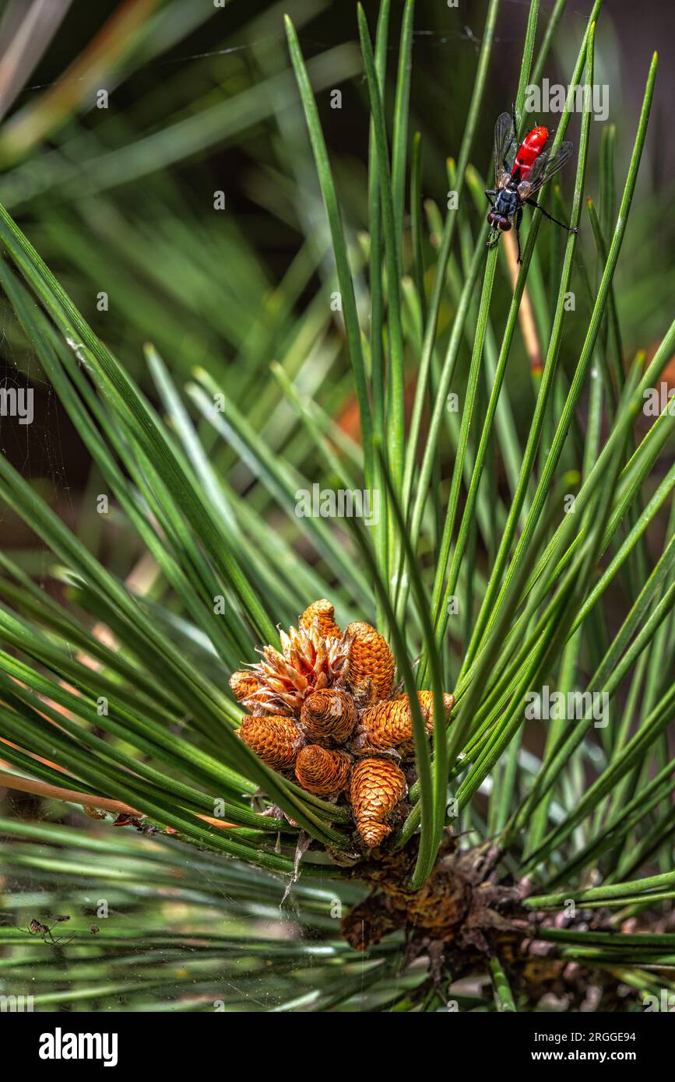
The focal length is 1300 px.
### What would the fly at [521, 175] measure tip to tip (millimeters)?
14

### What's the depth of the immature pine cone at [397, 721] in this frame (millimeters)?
119

